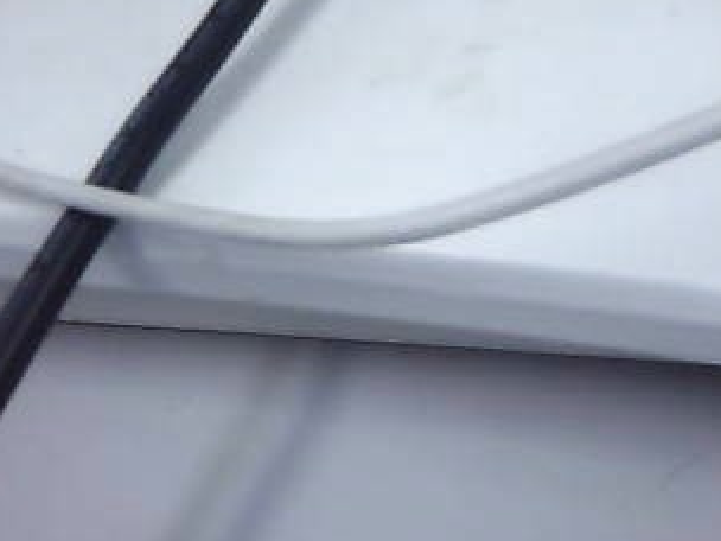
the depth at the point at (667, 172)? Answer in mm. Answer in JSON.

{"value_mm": 144}

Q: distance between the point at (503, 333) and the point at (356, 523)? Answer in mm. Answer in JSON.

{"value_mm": 38}

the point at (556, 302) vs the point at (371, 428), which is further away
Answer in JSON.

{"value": "point at (371, 428)"}

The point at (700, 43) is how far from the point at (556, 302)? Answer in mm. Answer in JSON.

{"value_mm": 50}

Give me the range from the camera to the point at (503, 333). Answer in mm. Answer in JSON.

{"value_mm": 146}

